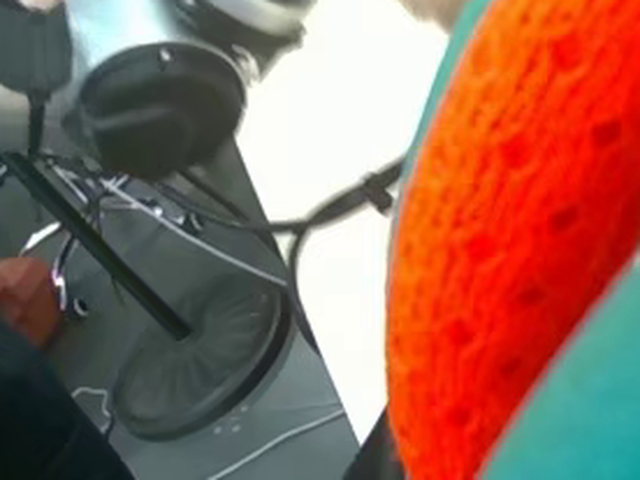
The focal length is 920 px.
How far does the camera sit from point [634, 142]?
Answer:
5.7 cm
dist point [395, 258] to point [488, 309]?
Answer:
0.8 cm
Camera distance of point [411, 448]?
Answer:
6.4 cm
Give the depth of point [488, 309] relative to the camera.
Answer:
6.1 cm
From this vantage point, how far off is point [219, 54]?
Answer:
31.9 cm
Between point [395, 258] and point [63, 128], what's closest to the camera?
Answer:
Point [395, 258]
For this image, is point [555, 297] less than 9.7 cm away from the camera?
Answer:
Yes
